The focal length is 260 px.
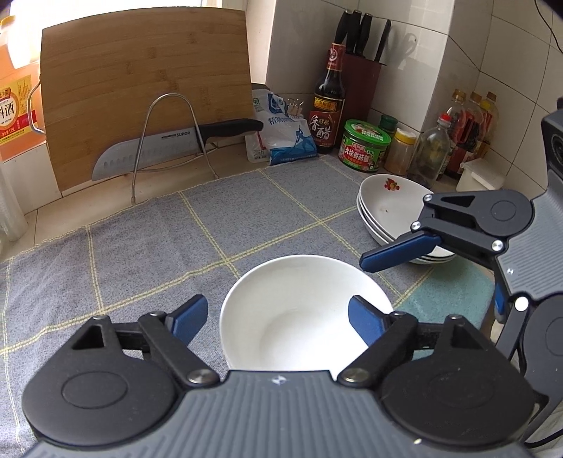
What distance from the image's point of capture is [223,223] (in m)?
0.342

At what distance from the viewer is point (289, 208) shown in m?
0.383

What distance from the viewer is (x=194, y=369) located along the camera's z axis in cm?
6.2

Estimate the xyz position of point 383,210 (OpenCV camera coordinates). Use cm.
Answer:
(17.0, -4.3, 40.3)

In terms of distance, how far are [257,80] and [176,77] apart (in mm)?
221

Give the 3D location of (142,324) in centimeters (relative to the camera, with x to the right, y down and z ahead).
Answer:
(-5.4, 3.4, 9.0)

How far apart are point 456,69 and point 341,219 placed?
510 millimetres

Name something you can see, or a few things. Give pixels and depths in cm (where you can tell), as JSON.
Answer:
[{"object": "grey checked cloth", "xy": [141, 247], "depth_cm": 28.8}, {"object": "top bowl", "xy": [303, 314]}]

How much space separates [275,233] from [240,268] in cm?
7.5

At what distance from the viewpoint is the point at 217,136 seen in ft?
1.313

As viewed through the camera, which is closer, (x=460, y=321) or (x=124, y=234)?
(x=460, y=321)

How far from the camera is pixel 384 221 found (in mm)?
386

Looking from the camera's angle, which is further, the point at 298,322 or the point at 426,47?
the point at 426,47

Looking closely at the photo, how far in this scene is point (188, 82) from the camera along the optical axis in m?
0.342

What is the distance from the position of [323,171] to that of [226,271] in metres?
0.293

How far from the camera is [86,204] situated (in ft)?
1.103

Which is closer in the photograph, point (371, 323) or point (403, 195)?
point (371, 323)

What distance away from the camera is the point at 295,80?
51.7cm
